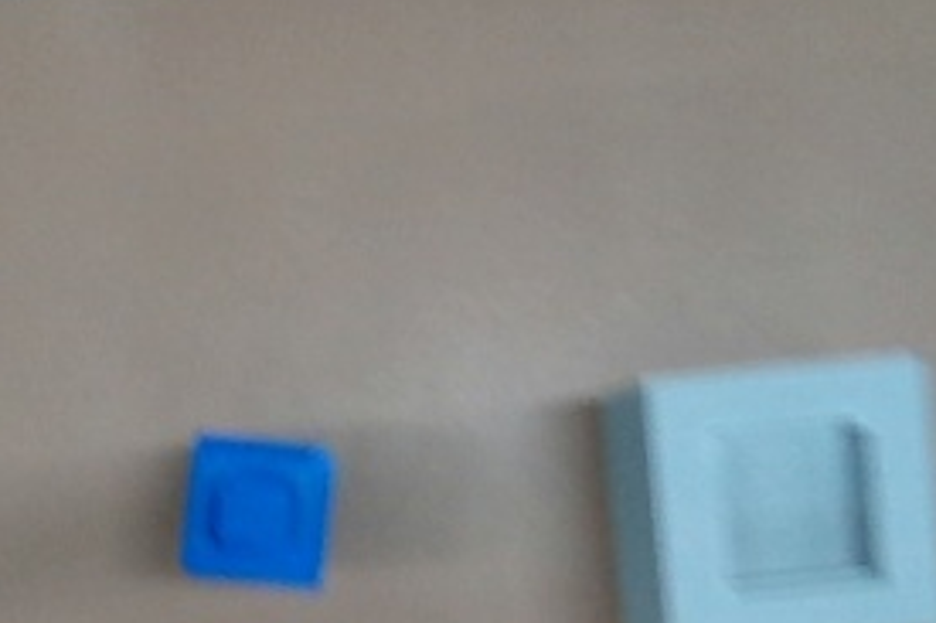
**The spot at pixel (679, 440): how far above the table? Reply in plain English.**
Its height is 2.9 in.

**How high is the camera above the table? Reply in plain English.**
It's 19.8 in up.

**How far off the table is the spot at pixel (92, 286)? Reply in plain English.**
It's 0.0 in up.

